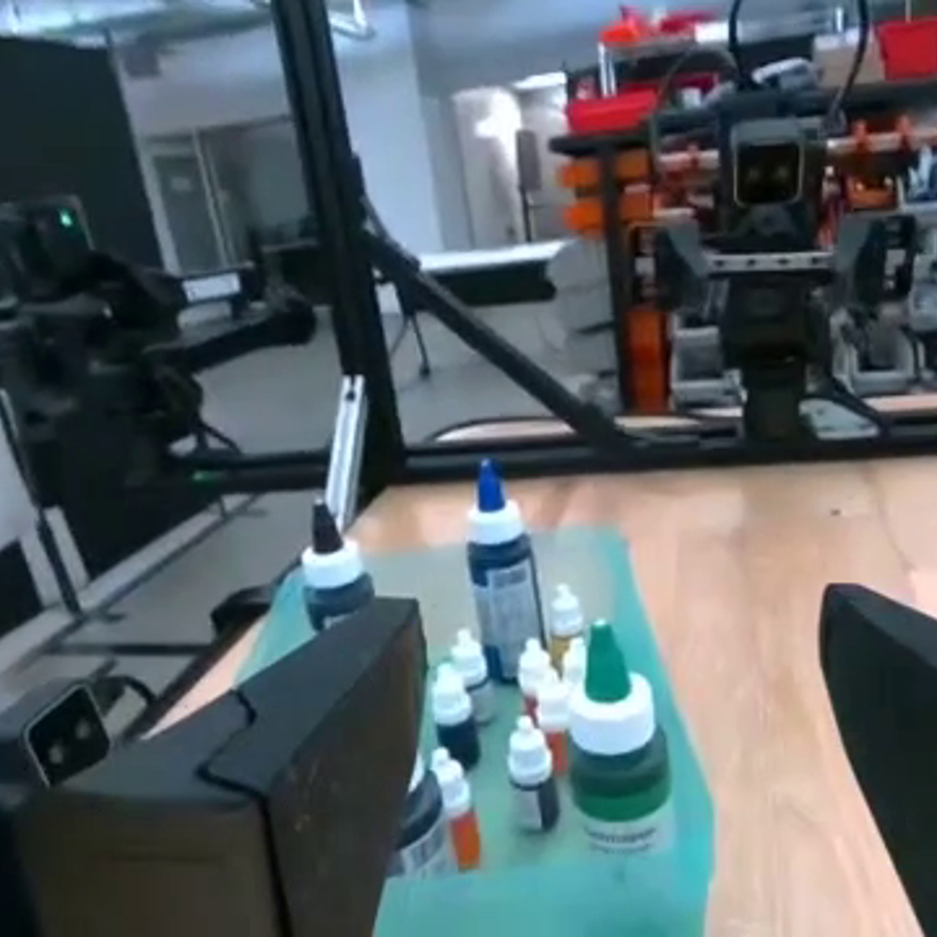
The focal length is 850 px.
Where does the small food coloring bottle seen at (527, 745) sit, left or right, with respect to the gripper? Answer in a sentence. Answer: To center on the small food coloring bottle seen at (527, 745), the arm must translate left.
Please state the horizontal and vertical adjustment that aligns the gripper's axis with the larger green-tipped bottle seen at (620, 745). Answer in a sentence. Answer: In the gripper's frame, pointing the fingers straight at the larger green-tipped bottle seen at (620, 745) calls for a shift of 0.5in to the right and 4.5in down.
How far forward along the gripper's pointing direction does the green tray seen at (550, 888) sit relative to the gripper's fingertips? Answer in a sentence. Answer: The forward offset of the green tray seen at (550, 888) from the gripper's fingertips along the gripper's axis is 3.7in.
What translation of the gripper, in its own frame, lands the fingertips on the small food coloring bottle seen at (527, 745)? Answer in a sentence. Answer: In the end effector's frame, the offset from the fingertips to the small food coloring bottle seen at (527, 745) is 0.7in to the left, 6.8in down and 7.5in forward.
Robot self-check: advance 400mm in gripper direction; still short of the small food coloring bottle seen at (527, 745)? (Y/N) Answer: N
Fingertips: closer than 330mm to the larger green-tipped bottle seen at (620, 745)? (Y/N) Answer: Y
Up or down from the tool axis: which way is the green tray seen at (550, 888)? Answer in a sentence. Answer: For pointing at the green tray seen at (550, 888), the required vertical shift in the gripper frame is down.
